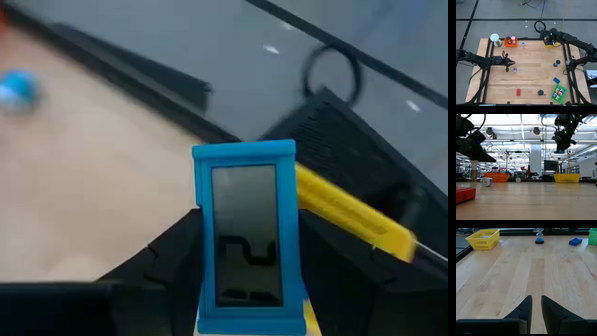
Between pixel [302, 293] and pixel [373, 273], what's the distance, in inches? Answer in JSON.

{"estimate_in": 1.4}

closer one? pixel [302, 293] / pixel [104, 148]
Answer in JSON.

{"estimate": "pixel [302, 293]"}

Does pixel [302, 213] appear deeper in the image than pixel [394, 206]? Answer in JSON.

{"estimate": false}

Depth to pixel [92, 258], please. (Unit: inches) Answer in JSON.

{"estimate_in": 11.1}

